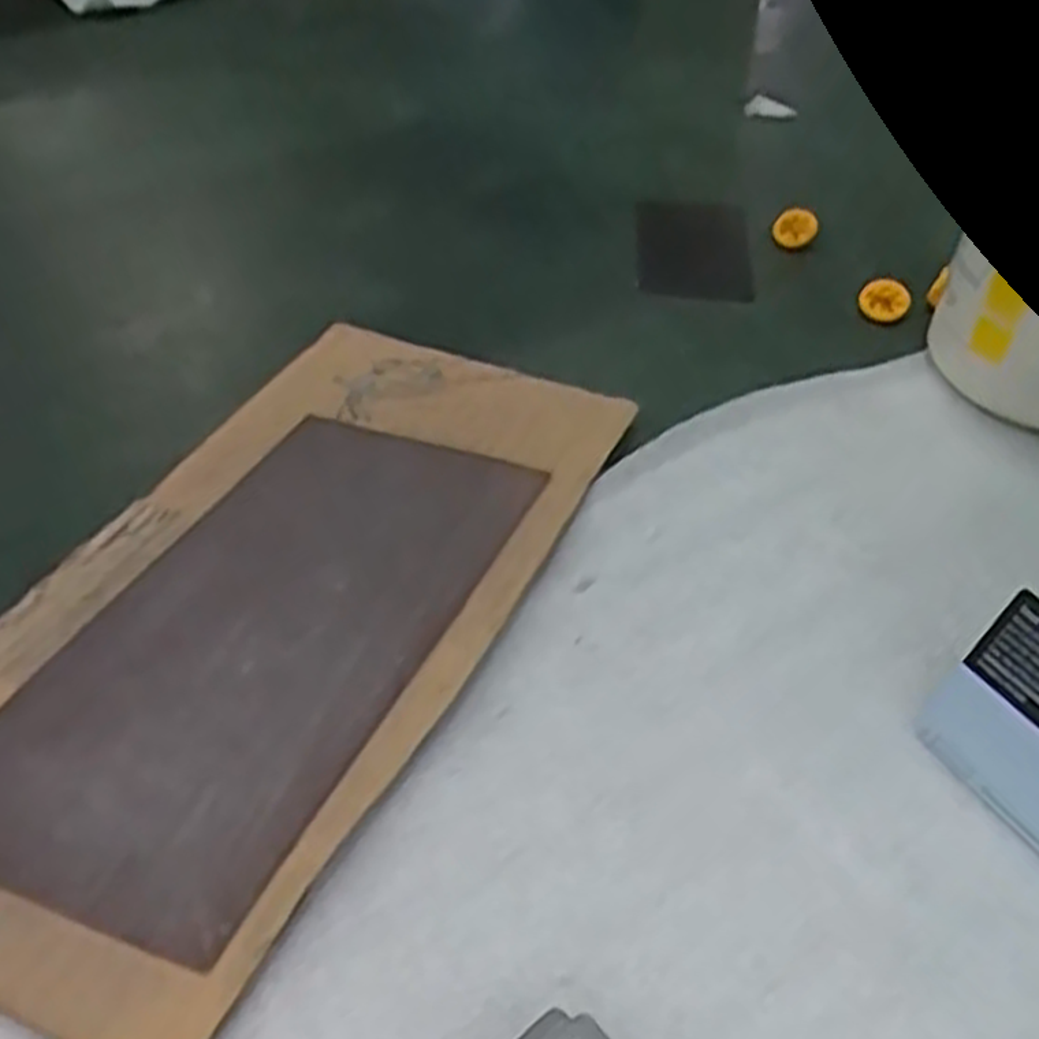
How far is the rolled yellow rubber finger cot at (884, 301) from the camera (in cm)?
46.9
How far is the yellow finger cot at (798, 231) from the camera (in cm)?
50.7
